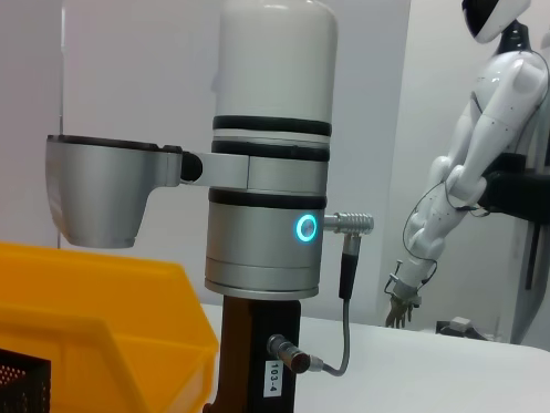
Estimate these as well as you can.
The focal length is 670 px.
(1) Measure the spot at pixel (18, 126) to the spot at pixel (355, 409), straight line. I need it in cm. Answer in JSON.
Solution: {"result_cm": 46.2}
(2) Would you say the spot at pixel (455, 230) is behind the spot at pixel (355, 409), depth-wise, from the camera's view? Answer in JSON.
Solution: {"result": true}
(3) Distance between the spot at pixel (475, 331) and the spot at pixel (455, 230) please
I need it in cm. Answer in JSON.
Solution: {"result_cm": 54.9}
